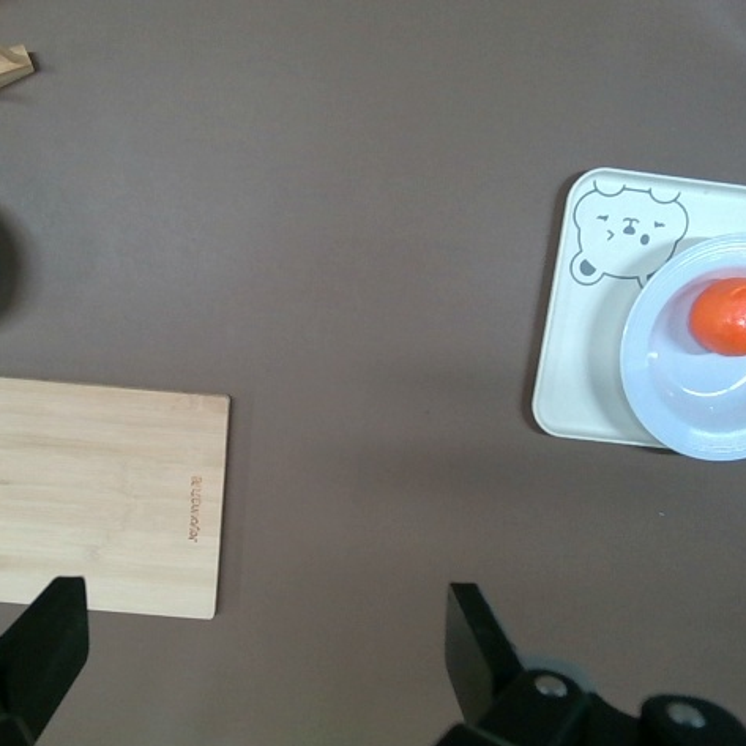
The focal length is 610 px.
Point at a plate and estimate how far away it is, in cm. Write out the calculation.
Location: (713, 406)
Opposite edges: (712, 240), (712, 459)
Span in pixels = 459 - 240 = 219 px
Actual span ≈ 21.7 cm
Depth = focal length · actual span / span in pixels = 610 · 21.7 / 219 = 60.4 cm
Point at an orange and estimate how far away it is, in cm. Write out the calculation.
Location: (740, 314)
Opposite edges: (738, 278), (738, 355)
Span in pixels = 355 - 278 = 77 px
Actual span ≈ 7.2 cm
Depth = focal length · actual span / span in pixels = 610 · 7.2 / 77 = 57.0 cm
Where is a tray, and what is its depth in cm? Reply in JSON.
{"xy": [628, 220], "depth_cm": 59.6}
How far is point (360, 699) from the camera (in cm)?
66.9
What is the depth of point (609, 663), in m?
0.663
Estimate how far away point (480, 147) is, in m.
0.585
